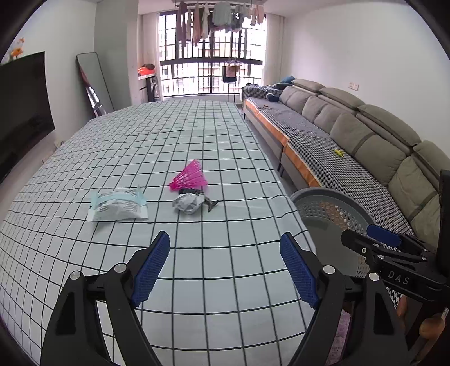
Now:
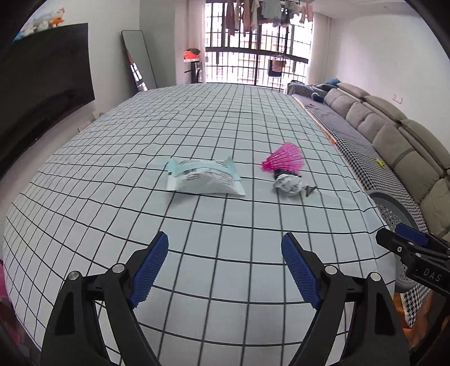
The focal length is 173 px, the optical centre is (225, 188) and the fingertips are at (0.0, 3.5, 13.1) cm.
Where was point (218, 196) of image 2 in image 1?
[128, 221]
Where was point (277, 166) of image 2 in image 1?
[181, 186]
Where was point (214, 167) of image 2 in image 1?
[121, 198]
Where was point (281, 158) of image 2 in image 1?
[183, 177]
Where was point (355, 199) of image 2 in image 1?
[270, 205]
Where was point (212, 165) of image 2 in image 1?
[120, 196]
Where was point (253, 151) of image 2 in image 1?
[167, 172]
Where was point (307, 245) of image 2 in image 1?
[200, 261]
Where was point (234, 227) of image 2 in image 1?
[136, 247]
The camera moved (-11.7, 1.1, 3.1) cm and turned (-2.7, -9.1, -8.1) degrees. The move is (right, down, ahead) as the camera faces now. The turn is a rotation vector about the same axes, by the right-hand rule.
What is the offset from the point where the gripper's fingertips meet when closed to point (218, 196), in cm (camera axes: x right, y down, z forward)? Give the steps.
In image 1: (128, 221)
Lens distortion: too large to triangulate
Depth by eye ≈ 24.9 cm
Right of the camera = (x - centre x) × depth / focal length = (218 - 225) × 24.9 / 173 = -1.0 cm
Down from the camera = (y - centre y) × depth / focal length = (196 - 188) × 24.9 / 173 = 1.2 cm
From the fingertips = (right, down, depth) - fingertips = (-1.0, 1.2, 24.9) - (0.0, 3.5, 13.1) = (-1.0, -2.3, 11.8) cm
Between the fingers? no
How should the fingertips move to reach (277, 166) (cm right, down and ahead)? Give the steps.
In image 1: (181, 186)
Lens distortion: small
Corrected for the turn = (181, 186) rotated by (2.7, 9.1, 8.1) degrees = (210, 174)
Disparity in x = 210 - 277 = -67 px
Pixels from centre = 210 - 225 = -15 px
Depth = (focal length × move right - pixels from centre × move ahead) / disparity = (173 × (-11.7) - (-15) × 3.1) / (-67) = (-2024.1 - (-46.5)) / (-67) = -1977.6 / (-67) = 29.5 cm
Right of the camera ≈ 9.2 cm
Down from the camera ≈ -3.9 cm
From the fingertips = (right, down, depth) - fingertips = (9.2, -3.9, 29.5) - (0.0, 3.5, 13.1) = (9.2, -7.4, 16.4) cm
Between the fingers? no
